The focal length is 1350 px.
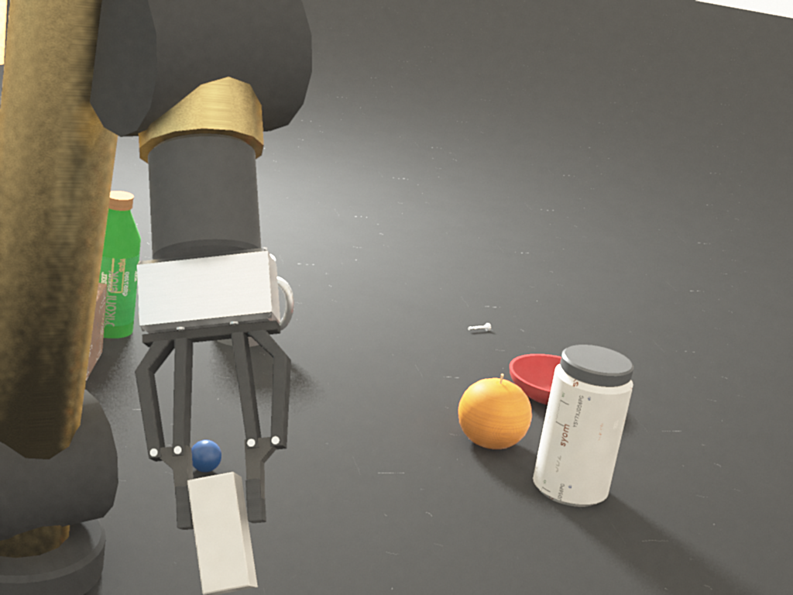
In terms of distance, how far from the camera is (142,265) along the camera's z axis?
855 millimetres

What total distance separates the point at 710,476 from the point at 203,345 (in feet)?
1.935

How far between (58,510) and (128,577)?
0.334ft

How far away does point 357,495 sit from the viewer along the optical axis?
4.257ft

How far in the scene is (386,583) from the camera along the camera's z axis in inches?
45.73

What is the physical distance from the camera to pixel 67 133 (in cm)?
91.2

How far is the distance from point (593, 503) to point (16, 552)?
569 millimetres

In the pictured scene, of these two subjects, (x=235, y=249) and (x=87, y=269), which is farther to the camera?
(x=87, y=269)

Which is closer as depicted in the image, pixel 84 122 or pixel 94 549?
pixel 84 122

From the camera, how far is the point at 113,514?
1.202 m

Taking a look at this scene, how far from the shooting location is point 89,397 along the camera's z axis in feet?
3.556

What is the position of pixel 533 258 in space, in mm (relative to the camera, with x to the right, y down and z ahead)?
(209, -60, 2063)

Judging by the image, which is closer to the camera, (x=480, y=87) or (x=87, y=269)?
(x=87, y=269)

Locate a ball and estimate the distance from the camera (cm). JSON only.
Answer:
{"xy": [206, 455], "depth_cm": 127.9}

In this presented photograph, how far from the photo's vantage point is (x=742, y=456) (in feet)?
4.946

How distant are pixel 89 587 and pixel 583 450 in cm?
49.3

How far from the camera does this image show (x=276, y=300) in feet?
2.841

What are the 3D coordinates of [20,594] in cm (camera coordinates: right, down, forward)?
(-28.7, 22.7, 103.4)

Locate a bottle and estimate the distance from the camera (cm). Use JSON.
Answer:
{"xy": [120, 266], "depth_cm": 152.6}
